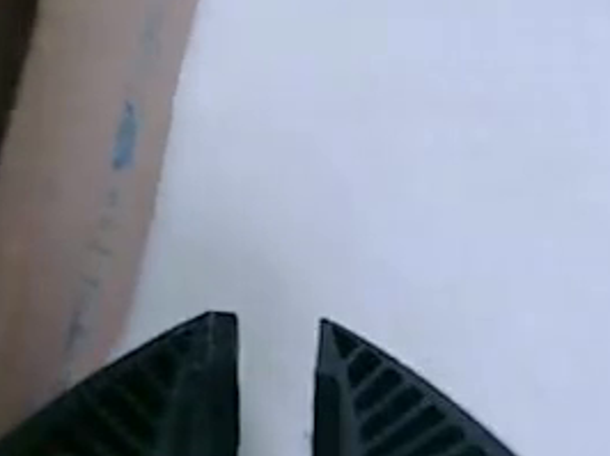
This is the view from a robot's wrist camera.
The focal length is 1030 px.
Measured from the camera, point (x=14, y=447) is 11 centimetres away.
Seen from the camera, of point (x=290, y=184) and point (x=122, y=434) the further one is point (x=290, y=184).
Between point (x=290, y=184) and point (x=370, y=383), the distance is 9 centimetres.
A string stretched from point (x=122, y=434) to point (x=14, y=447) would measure 1 centimetre.
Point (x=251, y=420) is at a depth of 19 centimetres.
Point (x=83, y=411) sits 11 centimetres from the camera.
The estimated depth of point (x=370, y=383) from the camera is 12 centimetres.
